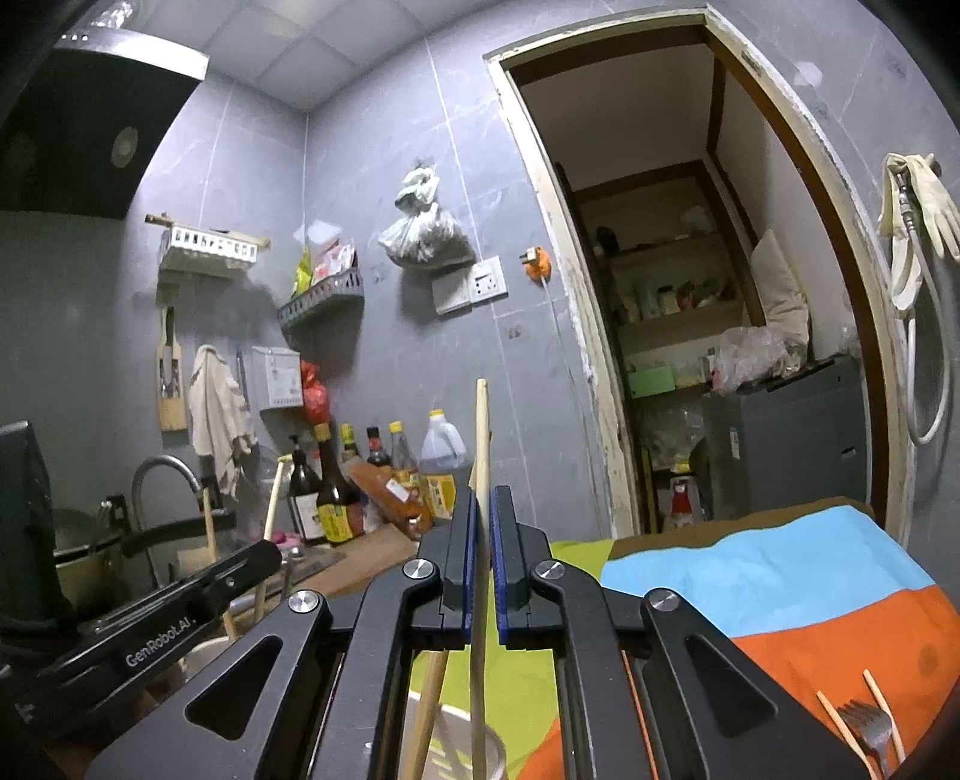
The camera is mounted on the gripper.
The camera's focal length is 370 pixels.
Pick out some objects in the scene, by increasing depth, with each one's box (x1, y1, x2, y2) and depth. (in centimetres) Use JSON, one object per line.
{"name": "white plastic basket", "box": [159, 223, 258, 277], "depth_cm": 56.3}
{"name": "wooden cutting board", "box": [156, 307, 188, 431], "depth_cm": 59.9}
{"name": "beige cloth", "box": [188, 344, 257, 497], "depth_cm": 67.8}
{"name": "dark glass bottle", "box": [314, 424, 364, 545], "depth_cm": 70.8}
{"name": "white plastic bag", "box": [378, 164, 475, 269], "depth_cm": 72.4}
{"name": "clear plastic jug", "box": [419, 409, 472, 520], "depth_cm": 74.3}
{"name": "dark glass bottle", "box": [289, 436, 326, 544], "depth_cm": 76.7}
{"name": "dark glass bottle", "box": [367, 426, 392, 467], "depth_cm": 85.3}
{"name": "red plastic bag", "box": [300, 359, 330, 425], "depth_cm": 90.3}
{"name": "white plastic bag", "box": [712, 326, 788, 395], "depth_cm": 95.6}

